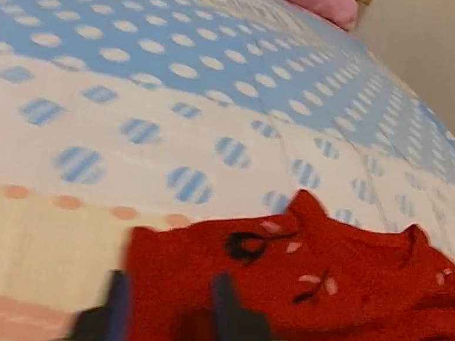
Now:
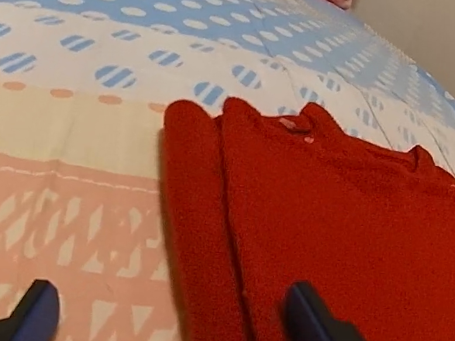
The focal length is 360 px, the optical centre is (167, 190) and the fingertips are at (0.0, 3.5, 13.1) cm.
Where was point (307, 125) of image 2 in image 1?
[294, 225]
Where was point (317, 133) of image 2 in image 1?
[303, 233]
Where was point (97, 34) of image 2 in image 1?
[68, 95]
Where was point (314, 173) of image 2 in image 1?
[293, 295]
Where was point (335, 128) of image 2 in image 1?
[324, 223]
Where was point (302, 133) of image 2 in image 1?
[285, 238]
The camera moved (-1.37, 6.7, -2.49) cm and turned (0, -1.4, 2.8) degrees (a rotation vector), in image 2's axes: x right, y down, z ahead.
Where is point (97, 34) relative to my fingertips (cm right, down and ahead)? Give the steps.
Same point in image 1: (68, 95)
Lens distortion: too large to triangulate
Estimated depth ≈ 29.0 cm
Right of the camera ≈ -6.1 cm
Down from the camera ≈ -13.7 cm
From the fingertips = (right, down, depth) - fingertips = (-6.1, -13.7, 29.0) - (0.0, 3.5, 13.1) = (-6.1, -17.2, 15.9) cm
Between the fingers? no
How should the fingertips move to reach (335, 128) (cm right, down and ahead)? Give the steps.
Same point in image 1: (324, 223)
Lens distortion: too large to triangulate
Estimated depth ≈ 25.5 cm
Right of the camera ≈ 13.1 cm
Down from the camera ≈ -4.8 cm
From the fingertips = (right, down, depth) - fingertips = (13.1, -4.8, 25.5) - (0.0, 3.5, 13.1) = (13.1, -8.3, 12.4) cm
Between the fingers? no
